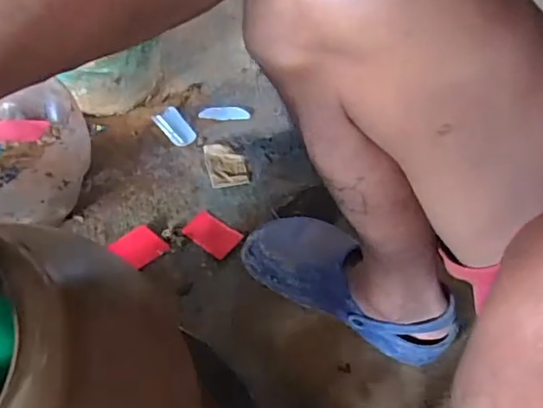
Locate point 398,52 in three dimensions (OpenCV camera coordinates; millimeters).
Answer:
(64, -76, 274)

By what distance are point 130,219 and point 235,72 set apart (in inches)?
12.36

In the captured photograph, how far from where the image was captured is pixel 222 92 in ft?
2.938

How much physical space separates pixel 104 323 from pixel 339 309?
35.9 cm

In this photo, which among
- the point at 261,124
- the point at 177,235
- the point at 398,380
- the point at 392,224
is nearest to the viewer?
the point at 392,224

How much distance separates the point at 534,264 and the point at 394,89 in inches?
6.15

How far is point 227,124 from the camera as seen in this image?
0.833 m

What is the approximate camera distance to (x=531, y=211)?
0.407 meters

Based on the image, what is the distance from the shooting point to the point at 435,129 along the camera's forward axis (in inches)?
12.59

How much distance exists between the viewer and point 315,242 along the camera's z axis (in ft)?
2.099

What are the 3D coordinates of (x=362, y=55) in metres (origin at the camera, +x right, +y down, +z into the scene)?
(0.046, -0.075, 0.278)

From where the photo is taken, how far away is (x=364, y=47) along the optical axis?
0.896 ft

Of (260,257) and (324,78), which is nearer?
(324,78)

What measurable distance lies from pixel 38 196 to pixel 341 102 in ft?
1.476

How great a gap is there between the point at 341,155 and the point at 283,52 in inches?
3.43

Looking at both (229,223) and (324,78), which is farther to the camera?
(229,223)

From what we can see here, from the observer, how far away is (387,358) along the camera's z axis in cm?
63.5

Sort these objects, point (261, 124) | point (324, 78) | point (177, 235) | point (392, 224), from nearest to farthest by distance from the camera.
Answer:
1. point (324, 78)
2. point (392, 224)
3. point (177, 235)
4. point (261, 124)

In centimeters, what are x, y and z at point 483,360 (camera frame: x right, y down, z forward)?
(6.6, 4.9, 17.0)

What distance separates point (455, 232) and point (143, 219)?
1.461 ft

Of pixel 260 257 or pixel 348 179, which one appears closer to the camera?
pixel 348 179

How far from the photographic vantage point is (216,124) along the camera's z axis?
0.833m

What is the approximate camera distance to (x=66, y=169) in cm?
64.6
